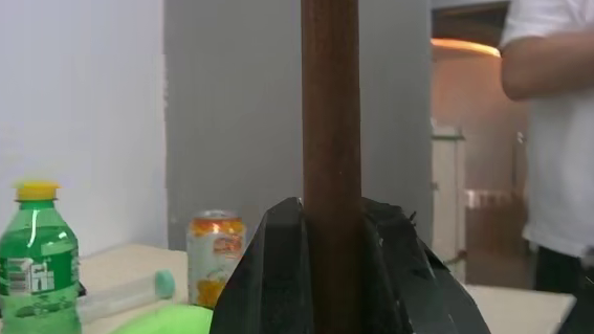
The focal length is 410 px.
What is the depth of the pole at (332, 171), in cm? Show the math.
True size ≈ 1.1 cm
Endpoints: (304, 172), (360, 171)
Size in the image = √((360 − 304)² + (172 − 171)²) = 56 px
Distance = focal length × true size / size in the image = 410 × 1.1 / 56 = 8.1 cm
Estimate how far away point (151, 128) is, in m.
0.86
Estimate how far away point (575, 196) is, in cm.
69.3
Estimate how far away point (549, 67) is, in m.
0.66
